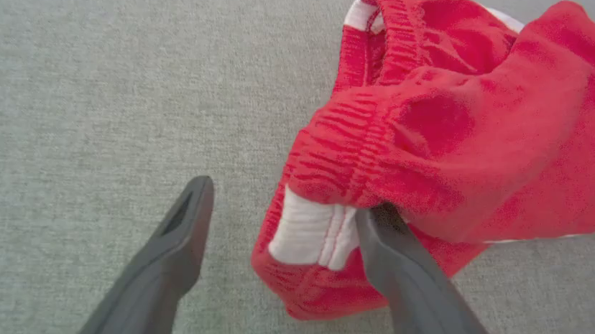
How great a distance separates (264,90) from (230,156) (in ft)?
0.15

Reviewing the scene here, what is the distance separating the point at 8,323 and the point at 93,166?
0.06 m

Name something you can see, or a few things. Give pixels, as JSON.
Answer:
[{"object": "gathered waistband", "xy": [340, 131]}]

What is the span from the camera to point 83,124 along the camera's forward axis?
151mm

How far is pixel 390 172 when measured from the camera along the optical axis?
3.58 inches

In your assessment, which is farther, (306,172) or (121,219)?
(121,219)

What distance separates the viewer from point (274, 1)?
0.23 m

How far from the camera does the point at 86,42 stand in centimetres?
17.4

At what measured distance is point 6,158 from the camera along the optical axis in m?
0.14

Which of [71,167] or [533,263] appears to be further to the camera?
[533,263]

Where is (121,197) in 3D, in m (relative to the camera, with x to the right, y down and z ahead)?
(-0.071, 0.012, 0.140)

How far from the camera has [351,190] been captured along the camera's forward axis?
0.301ft

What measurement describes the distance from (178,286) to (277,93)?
0.12 meters

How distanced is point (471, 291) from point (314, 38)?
0.530 feet

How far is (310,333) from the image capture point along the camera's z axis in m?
0.13

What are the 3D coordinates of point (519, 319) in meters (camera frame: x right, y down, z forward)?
(0.099, 0.068, 0.153)

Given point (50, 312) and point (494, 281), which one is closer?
point (50, 312)

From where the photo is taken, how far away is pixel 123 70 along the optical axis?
17.0 cm
